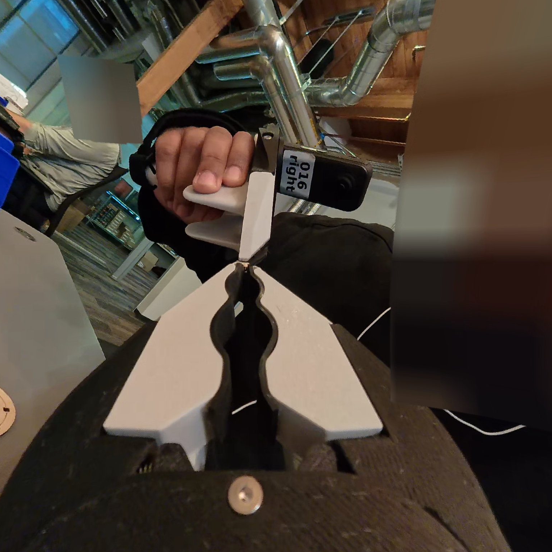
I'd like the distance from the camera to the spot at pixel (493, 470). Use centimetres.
roughly 22.7 centimetres
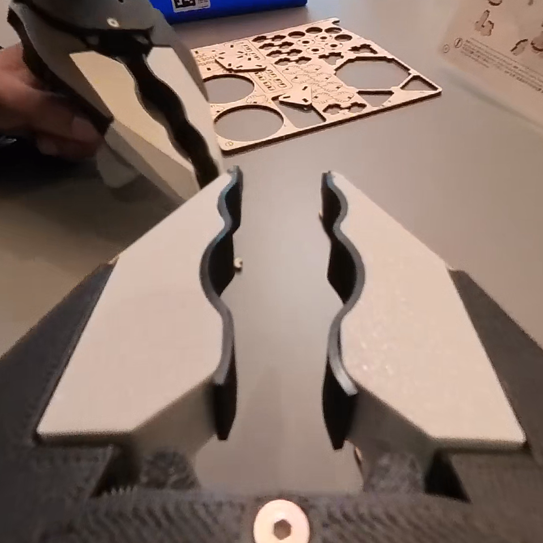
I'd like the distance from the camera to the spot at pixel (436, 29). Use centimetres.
roughly 42.5 centimetres
